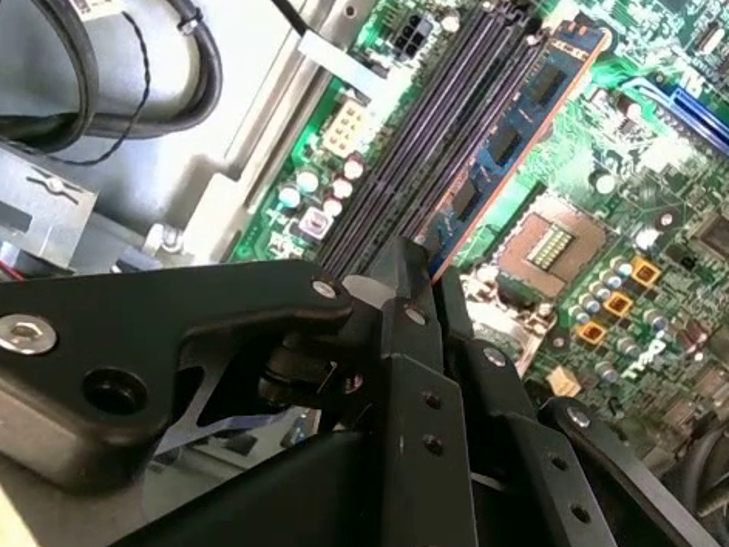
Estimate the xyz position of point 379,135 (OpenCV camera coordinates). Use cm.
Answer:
(0.6, -5.4, 24.0)

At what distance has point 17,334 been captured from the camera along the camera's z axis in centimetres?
6.9

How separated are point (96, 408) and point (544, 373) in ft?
0.877

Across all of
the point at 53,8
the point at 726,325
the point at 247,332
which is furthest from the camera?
the point at 726,325

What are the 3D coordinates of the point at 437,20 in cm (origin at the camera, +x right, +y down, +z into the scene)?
(2.7, -9.3, 22.6)

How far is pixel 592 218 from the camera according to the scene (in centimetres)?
26.4

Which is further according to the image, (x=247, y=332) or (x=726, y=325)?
(x=726, y=325)

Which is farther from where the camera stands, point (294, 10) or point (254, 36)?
point (254, 36)

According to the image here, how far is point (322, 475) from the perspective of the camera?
0.077 m

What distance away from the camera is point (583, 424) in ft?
0.368

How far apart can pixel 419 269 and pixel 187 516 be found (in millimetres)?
93

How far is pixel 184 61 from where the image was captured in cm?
24.5

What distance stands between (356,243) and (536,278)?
0.084 m

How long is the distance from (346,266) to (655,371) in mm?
171

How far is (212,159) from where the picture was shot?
0.262 m

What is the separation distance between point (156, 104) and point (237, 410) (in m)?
0.184

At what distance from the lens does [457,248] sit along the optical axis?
0.145 metres

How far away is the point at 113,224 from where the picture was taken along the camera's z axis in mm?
262

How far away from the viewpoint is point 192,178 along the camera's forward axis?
265mm

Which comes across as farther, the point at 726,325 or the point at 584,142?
the point at 726,325

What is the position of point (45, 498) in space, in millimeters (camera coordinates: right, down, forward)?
(-33, 23, 64)

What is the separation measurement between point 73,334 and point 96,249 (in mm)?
186

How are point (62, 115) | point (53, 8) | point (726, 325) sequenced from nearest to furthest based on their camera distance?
point (53, 8) → point (62, 115) → point (726, 325)
